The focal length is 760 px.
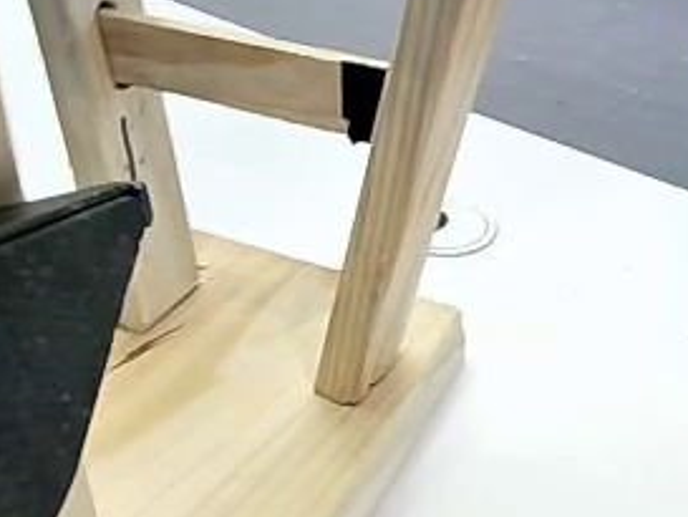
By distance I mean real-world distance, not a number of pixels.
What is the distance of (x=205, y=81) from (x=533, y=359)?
183 mm

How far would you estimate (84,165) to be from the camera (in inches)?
10.12

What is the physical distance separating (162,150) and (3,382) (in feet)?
0.69

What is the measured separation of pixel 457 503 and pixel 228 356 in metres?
0.10

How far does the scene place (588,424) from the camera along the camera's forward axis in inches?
11.84

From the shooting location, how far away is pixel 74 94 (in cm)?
25.2

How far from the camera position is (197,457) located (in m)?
0.27

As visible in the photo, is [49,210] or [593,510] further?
[593,510]

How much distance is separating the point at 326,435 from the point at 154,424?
59 millimetres

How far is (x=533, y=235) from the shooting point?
406mm

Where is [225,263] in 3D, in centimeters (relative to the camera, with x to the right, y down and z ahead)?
(-5.2, 0.1, 35.1)

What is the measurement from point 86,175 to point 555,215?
0.854 ft

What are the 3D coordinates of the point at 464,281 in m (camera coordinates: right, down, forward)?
(0.060, 0.011, 0.377)

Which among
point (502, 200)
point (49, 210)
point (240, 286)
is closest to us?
point (49, 210)

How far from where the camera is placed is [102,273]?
92mm

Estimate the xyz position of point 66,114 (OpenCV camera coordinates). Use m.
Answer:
(-0.089, -0.047, 0.255)

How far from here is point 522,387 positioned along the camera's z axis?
318 millimetres

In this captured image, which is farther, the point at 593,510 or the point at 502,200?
the point at 502,200

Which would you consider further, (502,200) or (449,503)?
(502,200)

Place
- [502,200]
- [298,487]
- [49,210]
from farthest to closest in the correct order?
1. [502,200]
2. [298,487]
3. [49,210]

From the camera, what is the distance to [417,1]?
0.607ft

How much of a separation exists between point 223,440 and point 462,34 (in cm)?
16.0

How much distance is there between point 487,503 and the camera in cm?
27.5
